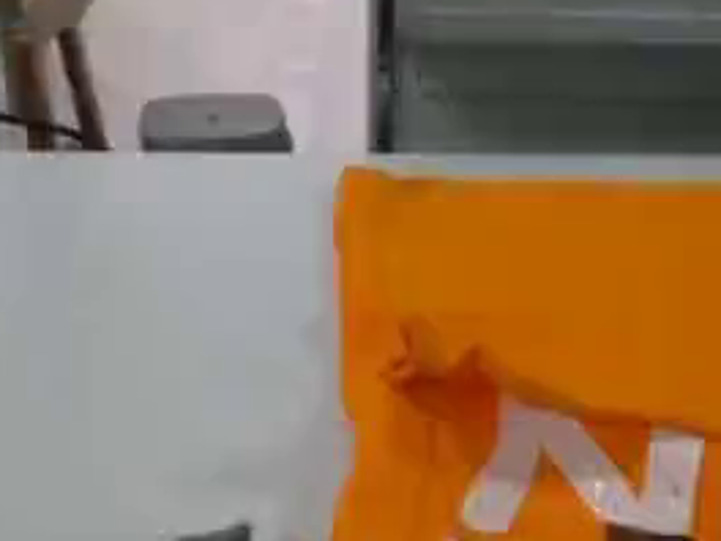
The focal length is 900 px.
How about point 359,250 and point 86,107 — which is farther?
point 86,107

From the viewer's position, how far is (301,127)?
71.19 inches

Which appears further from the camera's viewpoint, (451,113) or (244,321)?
(451,113)

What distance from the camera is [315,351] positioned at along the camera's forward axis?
331 millimetres

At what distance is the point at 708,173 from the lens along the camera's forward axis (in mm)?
488

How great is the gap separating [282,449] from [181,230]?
173 millimetres

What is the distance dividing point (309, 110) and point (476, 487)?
1.590m

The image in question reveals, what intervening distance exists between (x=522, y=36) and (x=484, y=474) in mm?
973

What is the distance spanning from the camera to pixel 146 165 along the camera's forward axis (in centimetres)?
49.7

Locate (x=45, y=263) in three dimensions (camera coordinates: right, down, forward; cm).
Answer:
(-13.6, -0.3, 39.1)

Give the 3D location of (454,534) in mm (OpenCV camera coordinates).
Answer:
(26, 72, 241)

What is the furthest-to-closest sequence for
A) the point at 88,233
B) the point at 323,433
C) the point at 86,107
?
the point at 86,107 → the point at 88,233 → the point at 323,433

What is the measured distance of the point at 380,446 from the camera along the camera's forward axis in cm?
27.1

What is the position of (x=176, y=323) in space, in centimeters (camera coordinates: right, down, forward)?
(-7.1, 2.1, 34.7)

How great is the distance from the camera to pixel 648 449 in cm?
27.4

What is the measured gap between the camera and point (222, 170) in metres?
0.489

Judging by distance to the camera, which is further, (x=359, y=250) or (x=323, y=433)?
(x=359, y=250)

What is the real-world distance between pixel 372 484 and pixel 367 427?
26mm

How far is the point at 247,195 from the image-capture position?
0.460 meters

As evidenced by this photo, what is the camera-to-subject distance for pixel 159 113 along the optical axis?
1.587m

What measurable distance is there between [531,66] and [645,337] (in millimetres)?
1251

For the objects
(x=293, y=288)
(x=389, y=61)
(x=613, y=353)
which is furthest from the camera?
(x=389, y=61)

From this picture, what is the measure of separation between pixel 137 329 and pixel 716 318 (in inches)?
8.83
